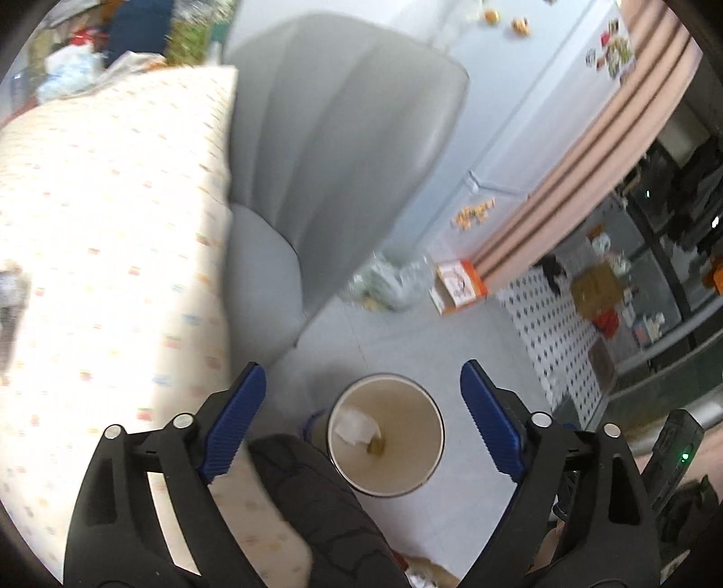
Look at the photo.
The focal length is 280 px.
Q: Could you figure out which of the spot at (546, 287) and the spot at (372, 466) is farther away? Answer in a sentence.
A: The spot at (546, 287) is further away.
Q: Could you estimate how far the spot at (403, 357) is from the camera? Tell me briefly.
A: Roughly 40.8 inches.
Q: The spot at (566, 352) — depth? Tell me briefly.
A: 59.2 inches, roughly.
Q: Is the spot at (514, 173) at less than 70 inches from the camera? True or false?
A: True
Q: Depth-wise, the spot at (558, 275) or the spot at (459, 503): which comes first? Tell me briefly.
A: Going with the spot at (459, 503).
Q: What's the as-the-crow-flies distance from the spot at (459, 503) to the spot at (372, 466)? Answer in a sentence.
A: I get 21.1 inches.
